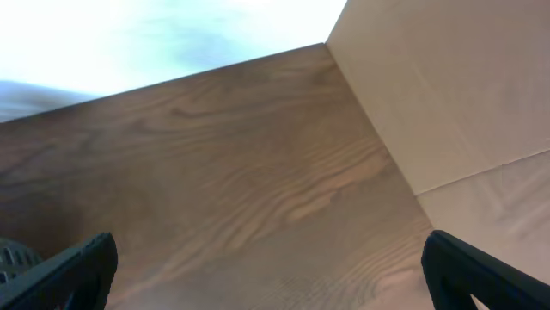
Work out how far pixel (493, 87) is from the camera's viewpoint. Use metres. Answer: About 0.375 m
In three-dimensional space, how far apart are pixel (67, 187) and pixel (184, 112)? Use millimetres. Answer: About 234 mm
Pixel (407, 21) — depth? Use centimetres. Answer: About 45.2 cm
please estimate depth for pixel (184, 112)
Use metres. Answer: About 0.547 m
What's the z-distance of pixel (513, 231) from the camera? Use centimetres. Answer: About 41.9 cm
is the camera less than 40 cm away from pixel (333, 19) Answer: No
